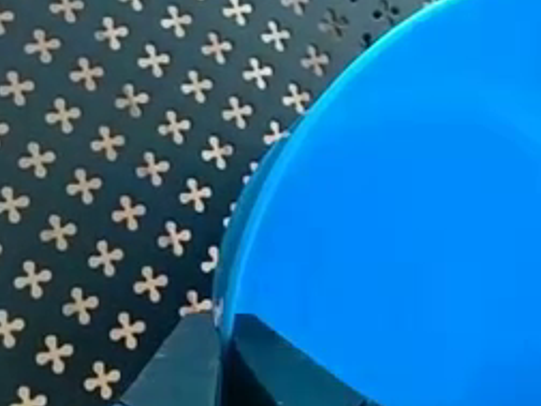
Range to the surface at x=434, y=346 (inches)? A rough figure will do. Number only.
6
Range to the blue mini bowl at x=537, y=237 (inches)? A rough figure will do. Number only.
6
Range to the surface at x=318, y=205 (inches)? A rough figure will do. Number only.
5
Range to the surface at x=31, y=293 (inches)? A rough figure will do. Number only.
5
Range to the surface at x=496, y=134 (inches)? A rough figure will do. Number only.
6
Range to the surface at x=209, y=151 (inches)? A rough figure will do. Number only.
6
